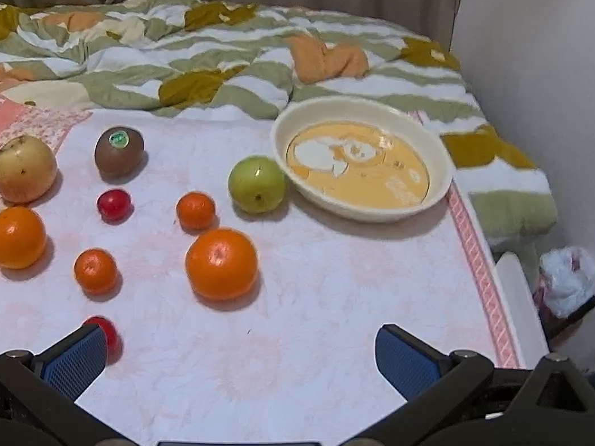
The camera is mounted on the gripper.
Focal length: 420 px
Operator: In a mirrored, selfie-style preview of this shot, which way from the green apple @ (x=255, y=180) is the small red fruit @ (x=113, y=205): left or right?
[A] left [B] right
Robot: B
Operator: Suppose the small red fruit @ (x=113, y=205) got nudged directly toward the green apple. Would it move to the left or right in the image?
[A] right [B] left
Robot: A
